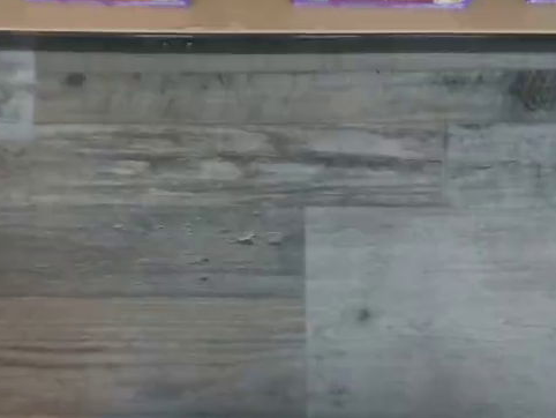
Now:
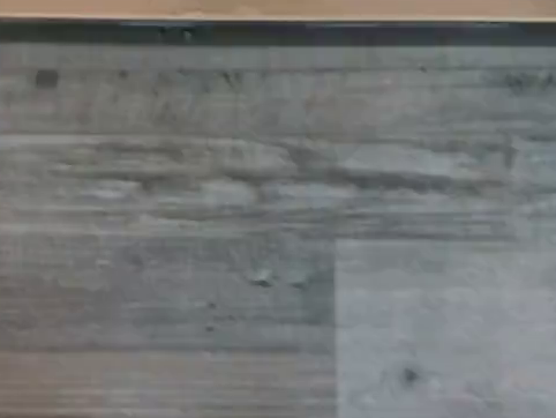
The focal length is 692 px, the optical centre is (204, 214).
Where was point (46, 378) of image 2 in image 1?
[73, 318]
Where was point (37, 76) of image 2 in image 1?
[68, 78]
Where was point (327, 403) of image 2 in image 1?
[297, 337]
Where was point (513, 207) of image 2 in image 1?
[447, 181]
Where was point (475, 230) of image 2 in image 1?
[417, 200]
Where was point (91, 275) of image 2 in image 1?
[110, 236]
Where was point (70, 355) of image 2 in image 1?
[93, 300]
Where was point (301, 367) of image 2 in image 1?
[278, 310]
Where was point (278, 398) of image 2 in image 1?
[260, 335]
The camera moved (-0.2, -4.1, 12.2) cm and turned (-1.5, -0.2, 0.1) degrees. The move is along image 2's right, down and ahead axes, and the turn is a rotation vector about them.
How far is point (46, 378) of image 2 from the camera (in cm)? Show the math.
In image 1: (73, 318)
Lens distortion: small
Without the rotation = (73, 318) rotated by (1.5, 0.2, -0.1) degrees = (76, 300)
Shift in y = 300 − 378 = -78 px
Pixels from centre = 300 − 214 = 86 px
Depth = (focal length × move down − pixels from centre × move ahead) / shift = (692 × (-4.1) − 86 × 12.2) / (-78) = (-2837.2 − 1049.2) / (-78) = -3886.4 / (-78) = 49.8 cm
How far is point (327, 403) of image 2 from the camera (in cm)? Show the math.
In image 1: (297, 337)
Lens distortion: small
Without the rotation = (297, 337) rotated by (1.5, 0.2, -0.1) degrees = (299, 318)
Shift in y = 318 − 403 = -85 px
Pixels from centre = 318 − 214 = 104 px
Depth = (focal length × move down − pixels from centre × move ahead) / shift = (692 × (-4.1) − 104 × 12.2) / (-85) = (-2837.2 − 1268.8) / (-85) = -4106 / (-85) = 48.3 cm
